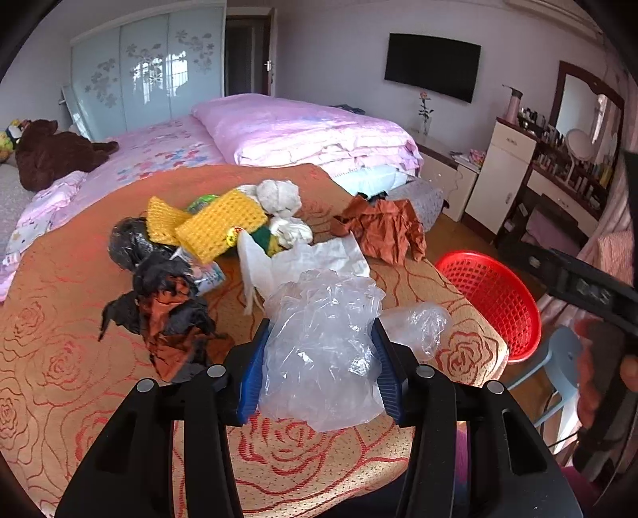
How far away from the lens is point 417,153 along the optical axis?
3.432 ft

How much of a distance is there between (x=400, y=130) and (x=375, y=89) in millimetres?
1586

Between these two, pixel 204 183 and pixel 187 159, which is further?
pixel 187 159

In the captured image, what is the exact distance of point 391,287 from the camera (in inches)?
9.01

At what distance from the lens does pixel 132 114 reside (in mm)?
2090

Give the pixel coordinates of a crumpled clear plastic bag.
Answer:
(323,343)

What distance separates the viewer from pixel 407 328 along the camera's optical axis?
0.123 meters

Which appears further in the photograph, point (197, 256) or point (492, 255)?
point (492, 255)

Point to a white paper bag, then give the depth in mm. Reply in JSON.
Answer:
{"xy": [302, 259], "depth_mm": 217}

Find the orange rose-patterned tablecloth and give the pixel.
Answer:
(60, 358)

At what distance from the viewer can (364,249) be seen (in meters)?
0.232

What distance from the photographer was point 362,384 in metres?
0.095

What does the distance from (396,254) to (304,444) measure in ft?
0.617

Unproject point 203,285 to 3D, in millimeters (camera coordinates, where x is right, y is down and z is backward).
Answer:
(-92, 16, -182)

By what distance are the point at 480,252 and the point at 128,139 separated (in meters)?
2.602

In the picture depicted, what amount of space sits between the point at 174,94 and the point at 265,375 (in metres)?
3.749

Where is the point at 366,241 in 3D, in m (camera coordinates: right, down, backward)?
(0.045, -0.023, -0.230)

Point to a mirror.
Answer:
(579, 143)

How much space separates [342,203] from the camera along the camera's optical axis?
334 mm

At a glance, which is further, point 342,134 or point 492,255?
point 492,255

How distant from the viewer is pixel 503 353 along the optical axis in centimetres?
17.7
